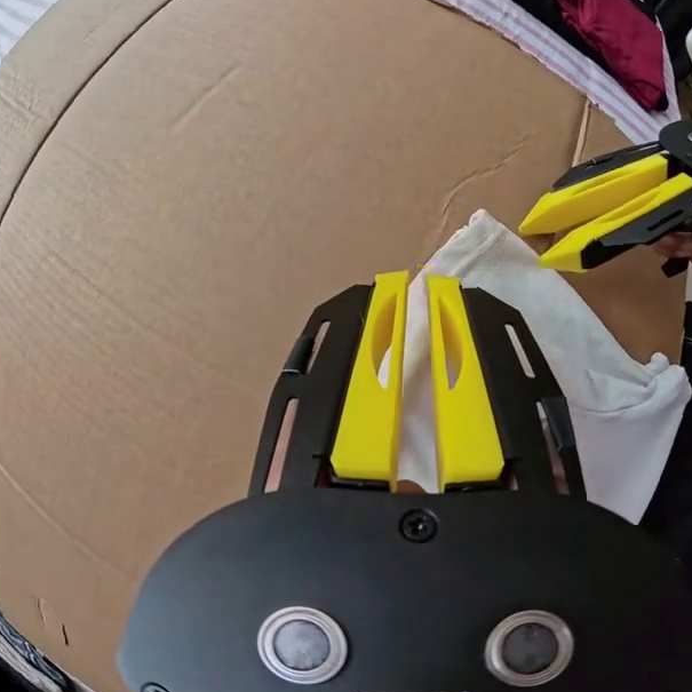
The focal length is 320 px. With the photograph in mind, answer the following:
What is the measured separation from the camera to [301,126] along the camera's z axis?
282mm

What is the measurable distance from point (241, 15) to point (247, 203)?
28.8 cm

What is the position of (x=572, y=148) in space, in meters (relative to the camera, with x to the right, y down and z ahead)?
(0.295, -0.254, 0.298)

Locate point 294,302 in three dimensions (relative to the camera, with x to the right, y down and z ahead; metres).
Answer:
(-0.047, -0.038, 0.291)

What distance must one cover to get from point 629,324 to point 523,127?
0.30 metres

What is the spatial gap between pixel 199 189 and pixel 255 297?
0.409 ft

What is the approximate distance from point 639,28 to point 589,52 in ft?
0.93

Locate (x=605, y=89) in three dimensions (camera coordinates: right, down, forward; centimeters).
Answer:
(45.6, -44.7, 32.2)

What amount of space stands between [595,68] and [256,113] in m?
0.62

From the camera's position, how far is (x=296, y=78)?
278 mm

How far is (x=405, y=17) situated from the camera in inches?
10.82

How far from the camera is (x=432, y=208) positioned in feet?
0.96

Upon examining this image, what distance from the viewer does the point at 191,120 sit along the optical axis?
27.6cm

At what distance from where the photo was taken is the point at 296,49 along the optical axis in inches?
10.84

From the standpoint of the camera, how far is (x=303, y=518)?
5.9cm

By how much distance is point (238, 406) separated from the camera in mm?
292

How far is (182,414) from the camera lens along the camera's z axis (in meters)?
0.29

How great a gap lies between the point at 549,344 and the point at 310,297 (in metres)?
0.24
